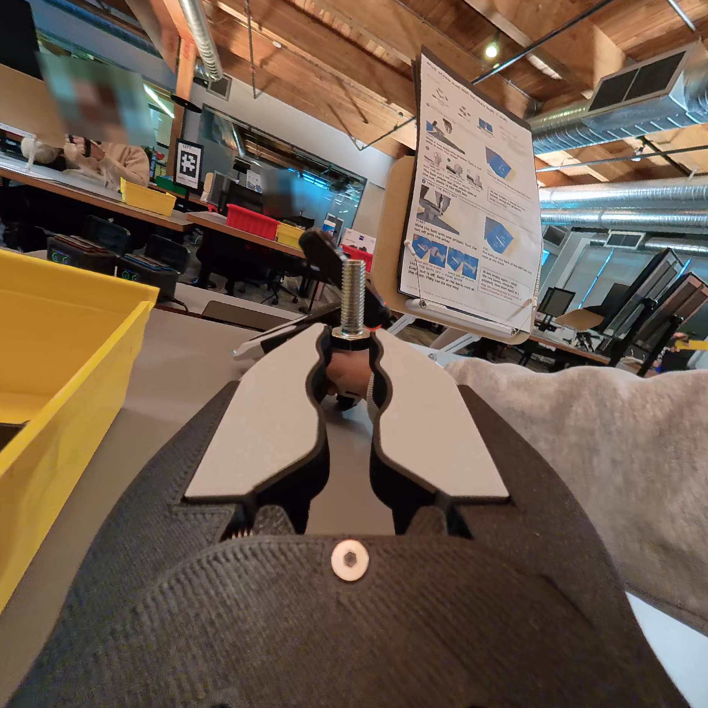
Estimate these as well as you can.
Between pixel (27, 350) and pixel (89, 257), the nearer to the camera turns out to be pixel (27, 350).
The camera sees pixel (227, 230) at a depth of 154 cm.
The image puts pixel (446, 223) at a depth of 47 cm.
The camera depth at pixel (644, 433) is 20 cm.
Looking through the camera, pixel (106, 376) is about 16 cm away.
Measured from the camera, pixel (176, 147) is 219 cm away.
